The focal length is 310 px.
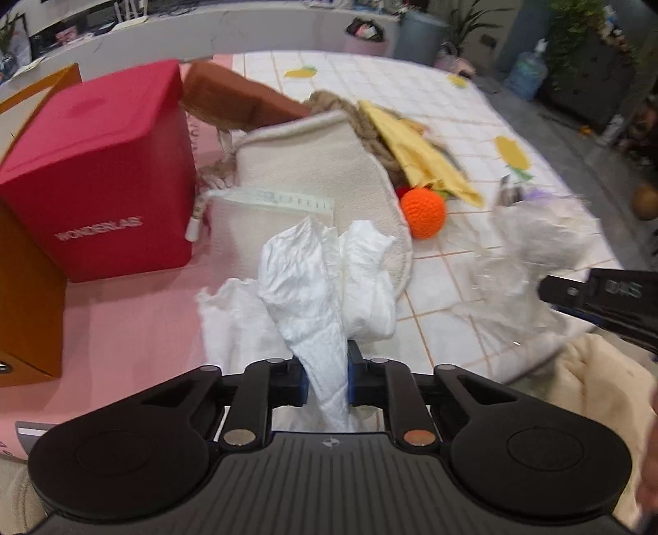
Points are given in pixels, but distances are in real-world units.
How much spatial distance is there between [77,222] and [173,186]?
2.51 inches

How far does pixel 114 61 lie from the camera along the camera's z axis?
3.190ft

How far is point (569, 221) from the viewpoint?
0.15 m

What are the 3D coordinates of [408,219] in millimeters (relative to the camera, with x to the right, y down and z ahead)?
(61, -43, 236)

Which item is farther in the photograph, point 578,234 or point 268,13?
point 268,13

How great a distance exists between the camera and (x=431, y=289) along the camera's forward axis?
0.23 m

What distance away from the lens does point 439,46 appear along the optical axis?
121.7 cm

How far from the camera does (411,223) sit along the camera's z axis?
0.24m

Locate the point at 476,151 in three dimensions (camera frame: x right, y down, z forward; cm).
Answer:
(19.5, -16.6, 35.7)

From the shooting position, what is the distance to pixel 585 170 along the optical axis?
141.1cm

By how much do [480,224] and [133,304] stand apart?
31.1 centimetres

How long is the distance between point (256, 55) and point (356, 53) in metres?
0.96

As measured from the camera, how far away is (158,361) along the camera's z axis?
0.16 metres

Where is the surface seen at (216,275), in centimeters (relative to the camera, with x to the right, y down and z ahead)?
(-7.7, 0.1, 20.0)

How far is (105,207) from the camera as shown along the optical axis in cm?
13.0

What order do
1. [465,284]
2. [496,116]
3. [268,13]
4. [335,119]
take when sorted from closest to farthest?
[335,119] → [465,284] → [496,116] → [268,13]

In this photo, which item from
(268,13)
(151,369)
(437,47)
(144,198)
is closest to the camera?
(144,198)

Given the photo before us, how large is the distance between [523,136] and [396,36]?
2.949ft

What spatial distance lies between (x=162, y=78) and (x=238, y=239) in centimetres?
11.7

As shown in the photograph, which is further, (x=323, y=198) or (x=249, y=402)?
(x=323, y=198)

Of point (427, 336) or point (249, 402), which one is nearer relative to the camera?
point (249, 402)

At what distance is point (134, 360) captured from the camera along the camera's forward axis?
0.524ft
